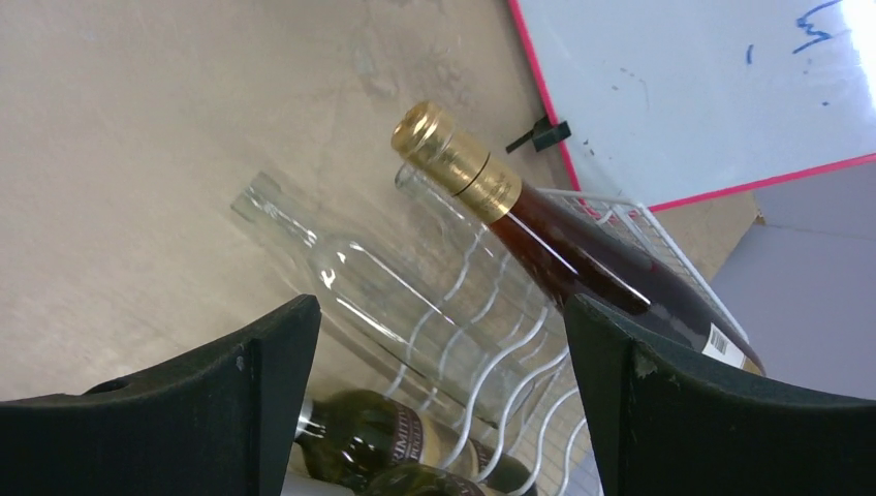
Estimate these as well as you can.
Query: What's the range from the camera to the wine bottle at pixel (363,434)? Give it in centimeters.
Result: 30.1cm
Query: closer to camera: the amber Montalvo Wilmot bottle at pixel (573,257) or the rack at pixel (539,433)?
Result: the amber Montalvo Wilmot bottle
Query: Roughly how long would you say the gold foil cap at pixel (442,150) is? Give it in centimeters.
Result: 4.2cm
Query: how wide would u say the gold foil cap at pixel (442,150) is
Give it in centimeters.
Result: 2.4cm
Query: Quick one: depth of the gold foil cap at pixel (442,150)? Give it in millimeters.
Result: 200mm
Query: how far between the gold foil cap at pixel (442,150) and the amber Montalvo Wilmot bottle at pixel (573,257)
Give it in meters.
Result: 0.094m
